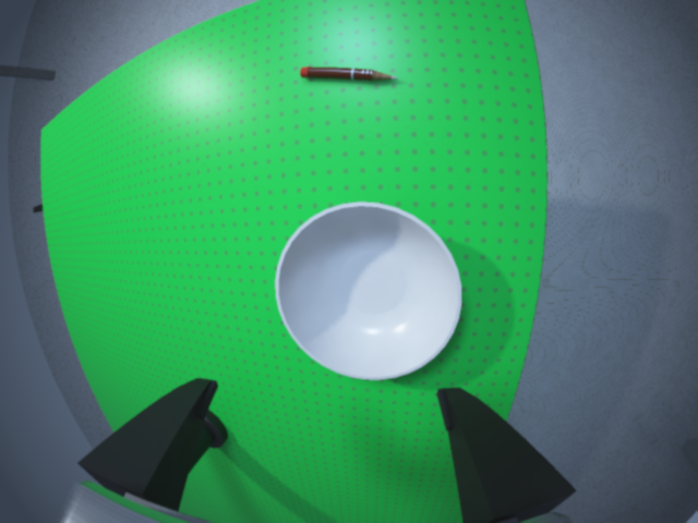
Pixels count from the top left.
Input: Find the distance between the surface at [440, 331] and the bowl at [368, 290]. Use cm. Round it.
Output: It comes to 8 centimetres.
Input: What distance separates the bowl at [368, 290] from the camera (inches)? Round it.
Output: It's about 11 inches away.
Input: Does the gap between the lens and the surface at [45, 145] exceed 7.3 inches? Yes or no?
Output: Yes
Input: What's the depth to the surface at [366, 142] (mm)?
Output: That's 258 millimetres.
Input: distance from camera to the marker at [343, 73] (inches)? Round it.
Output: Around 9 inches.
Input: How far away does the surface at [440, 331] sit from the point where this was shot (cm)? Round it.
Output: Approximately 25 centimetres.
